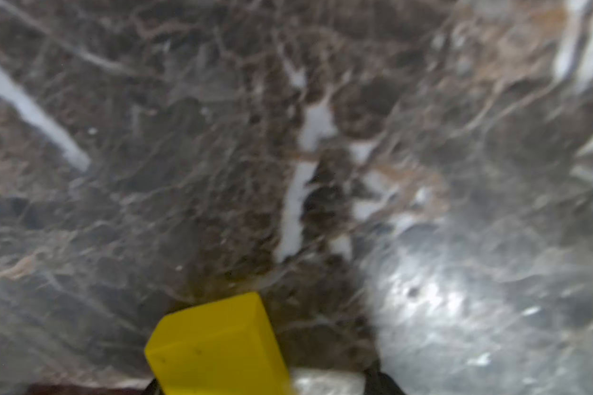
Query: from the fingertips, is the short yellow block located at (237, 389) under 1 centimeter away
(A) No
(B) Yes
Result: (A) No
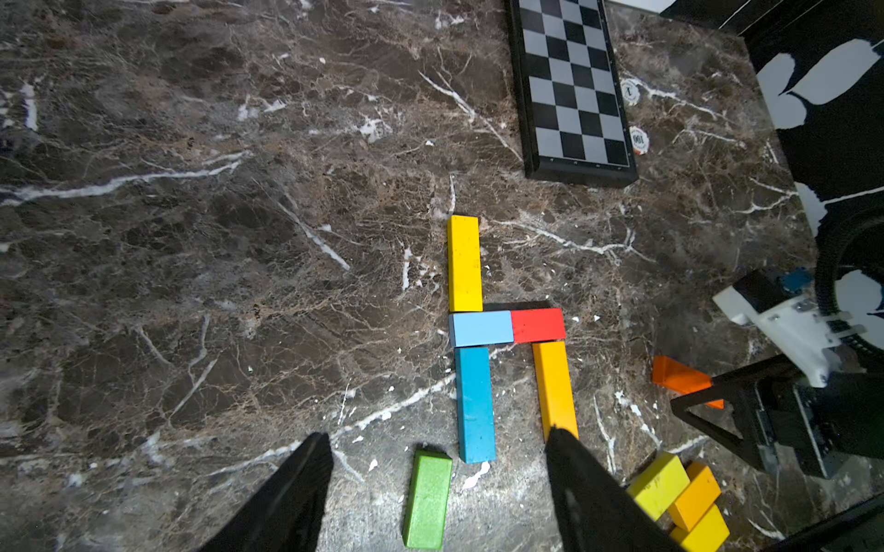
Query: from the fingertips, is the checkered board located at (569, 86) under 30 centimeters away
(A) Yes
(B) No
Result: (B) No
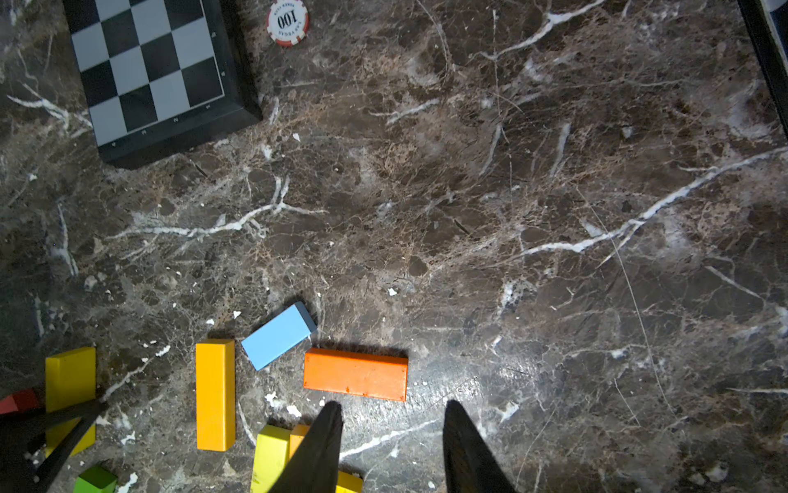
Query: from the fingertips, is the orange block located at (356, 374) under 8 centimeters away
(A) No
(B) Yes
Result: (A) No
